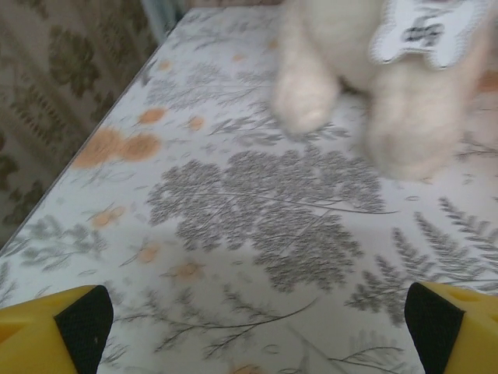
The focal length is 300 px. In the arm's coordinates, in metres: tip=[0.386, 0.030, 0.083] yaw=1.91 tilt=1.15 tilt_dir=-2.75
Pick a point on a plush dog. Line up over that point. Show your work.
Plush dog: pixel (419, 101)
Where the gripper would land: (273, 348)
Error right in the picture ≈ 0.092 m
Error up in the picture ≈ 0.113 m
Picture right, in the arm's axes = (cos(yaw), sin(yaw)) = (cos(1.91), sin(1.91)) = (-0.333, 0.943)
Picture up, in the arm's axes = (-sin(yaw), cos(yaw)) = (-0.943, -0.333)
Move = error right × picture right + error up × picture up = 0.092 × (-0.333, 0.943) + 0.113 × (-0.943, -0.333) = (-0.137, 0.049) m
Target = tip + move = (0.386, 0.030) + (-0.137, 0.049) = (0.249, 0.079) m
Length of the move = √((-0.137)² + 0.049²) = 0.145 m
Lined up before moving (within 0.02 m)? 0.145 ≥ 0.02, so no
